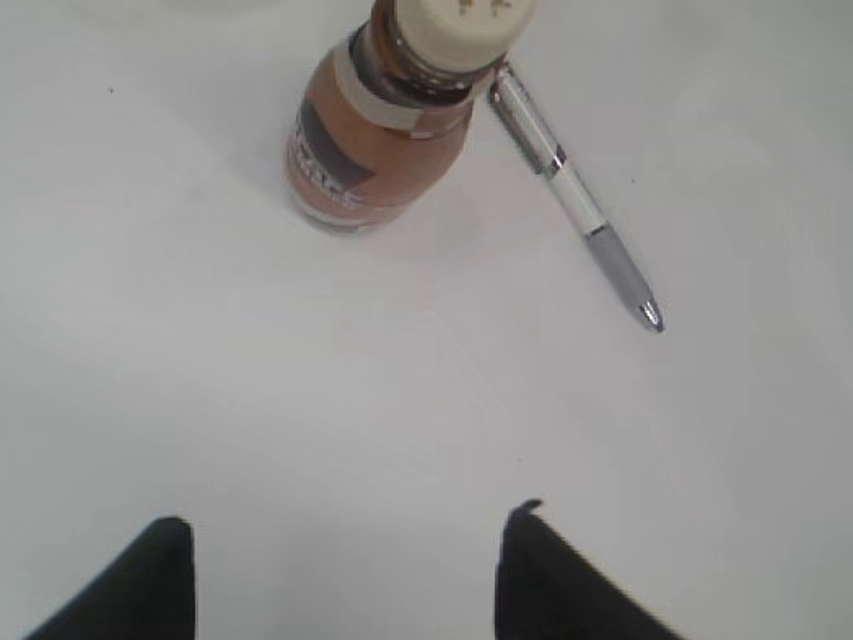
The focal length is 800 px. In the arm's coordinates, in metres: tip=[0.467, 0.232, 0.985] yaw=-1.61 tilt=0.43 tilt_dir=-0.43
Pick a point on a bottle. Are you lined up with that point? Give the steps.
Bottle: at (381, 131)
Spot straight below the gripper: (250, 453)
Error right in the image: about 0.032 m
Error up in the image: about 0.105 m
Image right, in the arm's axes = (cos(yaw), sin(yaw)) = (cos(-1.61), sin(-1.61)) = (-0.039, -0.999)
Image up, in the arm's axes = (-sin(yaw), cos(yaw)) = (0.999, -0.039)
Move = error right * image right + error up * image up = 0.032 * (-0.039, -0.999) + 0.105 * (0.999, -0.039) = (0.104, -0.036) m
Target = tip + move = (0.467, 0.232) + (0.104, -0.036) = (0.571, 0.196) m
Distance to move = sqrt(0.104^2 + (-0.036)^2) = 0.110 m
Lined up (within 0.02 m)? 0.110 >= 0.02, so no
